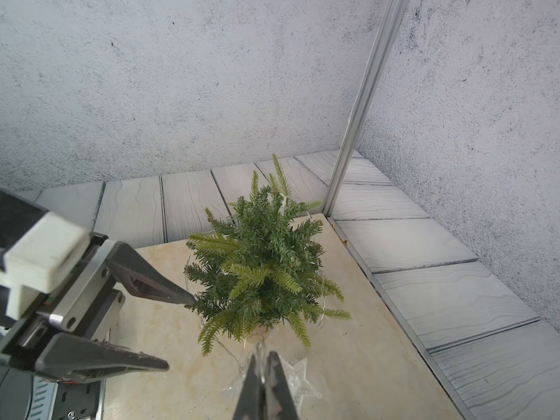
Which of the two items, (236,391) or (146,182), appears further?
(146,182)

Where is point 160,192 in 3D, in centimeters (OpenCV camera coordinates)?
(-32.2, -4.2, 61.6)

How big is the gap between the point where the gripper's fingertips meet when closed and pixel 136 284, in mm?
171

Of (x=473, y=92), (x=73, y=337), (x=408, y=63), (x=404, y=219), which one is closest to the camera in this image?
(x=73, y=337)

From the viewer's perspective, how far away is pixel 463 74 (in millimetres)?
498

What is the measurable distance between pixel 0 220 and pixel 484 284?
27.37 inches

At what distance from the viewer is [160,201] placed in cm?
63.0

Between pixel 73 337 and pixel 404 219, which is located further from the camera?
pixel 404 219

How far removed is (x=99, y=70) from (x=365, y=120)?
2.114 feet

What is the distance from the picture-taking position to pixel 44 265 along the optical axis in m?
0.110

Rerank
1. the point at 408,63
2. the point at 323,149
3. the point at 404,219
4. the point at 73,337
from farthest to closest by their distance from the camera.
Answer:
1. the point at 323,149
2. the point at 404,219
3. the point at 408,63
4. the point at 73,337

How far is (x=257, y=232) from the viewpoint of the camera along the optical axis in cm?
33.6

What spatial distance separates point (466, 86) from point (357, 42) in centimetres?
24.8

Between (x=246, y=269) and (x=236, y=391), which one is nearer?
(x=246, y=269)

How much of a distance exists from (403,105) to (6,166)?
0.881 metres

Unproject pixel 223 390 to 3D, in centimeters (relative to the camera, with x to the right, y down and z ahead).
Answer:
(-11.8, 35.2, 46.5)

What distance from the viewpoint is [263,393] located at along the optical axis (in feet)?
0.228

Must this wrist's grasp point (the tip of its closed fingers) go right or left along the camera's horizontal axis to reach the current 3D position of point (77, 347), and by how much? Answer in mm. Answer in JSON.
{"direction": "left", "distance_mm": 130}

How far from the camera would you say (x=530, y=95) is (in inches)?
16.53

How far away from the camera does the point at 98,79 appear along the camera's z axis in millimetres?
426

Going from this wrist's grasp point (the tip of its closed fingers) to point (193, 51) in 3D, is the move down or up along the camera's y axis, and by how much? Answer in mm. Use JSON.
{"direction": "up", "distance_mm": 339}

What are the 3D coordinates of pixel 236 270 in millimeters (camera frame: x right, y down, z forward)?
(-52, 67, 271)

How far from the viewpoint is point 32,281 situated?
4.68 inches

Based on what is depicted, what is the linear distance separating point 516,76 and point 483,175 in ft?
0.515

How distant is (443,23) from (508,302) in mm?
522

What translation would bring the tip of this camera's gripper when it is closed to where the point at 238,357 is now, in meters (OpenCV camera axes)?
(-0.090, 0.256, 0.421)

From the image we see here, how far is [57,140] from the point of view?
1.495 feet
